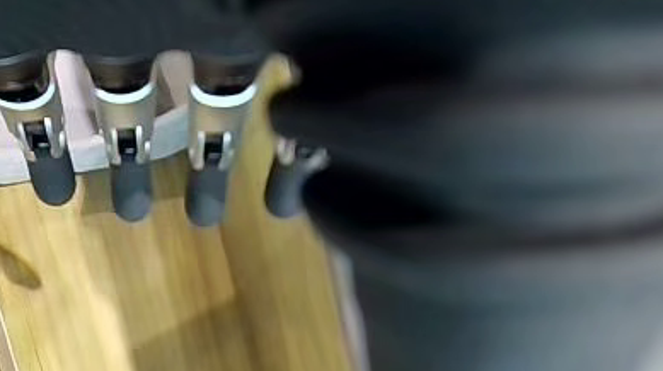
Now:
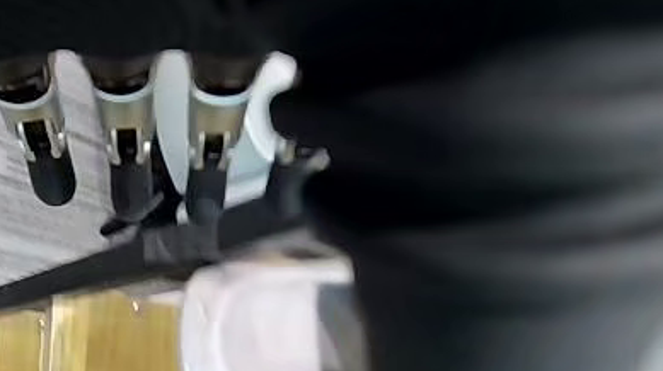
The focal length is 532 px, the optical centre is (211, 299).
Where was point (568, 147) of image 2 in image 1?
on the gripper
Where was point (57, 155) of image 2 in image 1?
on the gripper
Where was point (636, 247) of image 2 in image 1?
on the gripper
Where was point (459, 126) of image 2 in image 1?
on the gripper
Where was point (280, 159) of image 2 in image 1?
on the gripper
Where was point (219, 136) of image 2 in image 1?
on the gripper
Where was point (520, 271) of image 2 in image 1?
on the gripper
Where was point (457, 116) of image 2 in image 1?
on the gripper
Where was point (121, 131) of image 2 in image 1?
on the gripper
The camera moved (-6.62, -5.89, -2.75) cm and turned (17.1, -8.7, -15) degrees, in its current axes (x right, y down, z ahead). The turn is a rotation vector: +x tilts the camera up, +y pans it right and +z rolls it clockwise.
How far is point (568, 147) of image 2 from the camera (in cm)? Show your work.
In image 1: it moves with the camera, so can't triangulate
Estimated depth ≈ 4.2 cm
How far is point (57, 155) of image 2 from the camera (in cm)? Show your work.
In image 1: it moves with the camera, so can't triangulate
Estimated depth ≈ 15.9 cm
